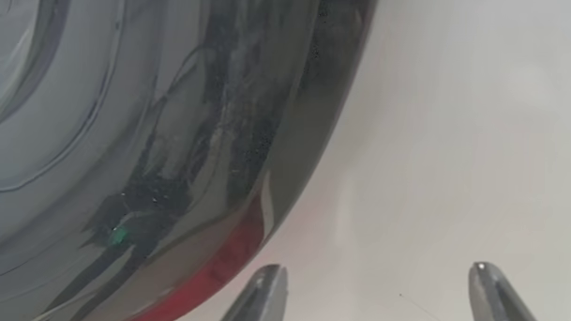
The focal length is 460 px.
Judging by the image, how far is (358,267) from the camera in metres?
0.23

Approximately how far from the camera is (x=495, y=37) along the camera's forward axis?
0.16 metres

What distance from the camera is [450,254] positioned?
216mm

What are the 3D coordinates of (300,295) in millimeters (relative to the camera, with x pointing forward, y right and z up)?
(253, 7, -74)

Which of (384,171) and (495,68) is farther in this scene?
(384,171)

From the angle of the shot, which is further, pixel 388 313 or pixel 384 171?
pixel 388 313

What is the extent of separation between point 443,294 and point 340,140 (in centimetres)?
10.4

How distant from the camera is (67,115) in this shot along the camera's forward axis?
207 mm

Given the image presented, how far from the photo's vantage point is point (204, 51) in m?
0.17

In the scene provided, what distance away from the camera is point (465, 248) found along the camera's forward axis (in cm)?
21.1

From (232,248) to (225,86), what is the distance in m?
0.07

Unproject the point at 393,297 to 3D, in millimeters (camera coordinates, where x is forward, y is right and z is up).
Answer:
(239, 57, -73)

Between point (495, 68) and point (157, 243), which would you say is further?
point (157, 243)

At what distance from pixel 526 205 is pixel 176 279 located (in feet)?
0.54

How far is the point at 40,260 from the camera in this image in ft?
0.77

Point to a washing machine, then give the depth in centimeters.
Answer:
(468,127), 18.1 centimeters

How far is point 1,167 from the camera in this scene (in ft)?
0.75

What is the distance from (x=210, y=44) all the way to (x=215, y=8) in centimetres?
1.1
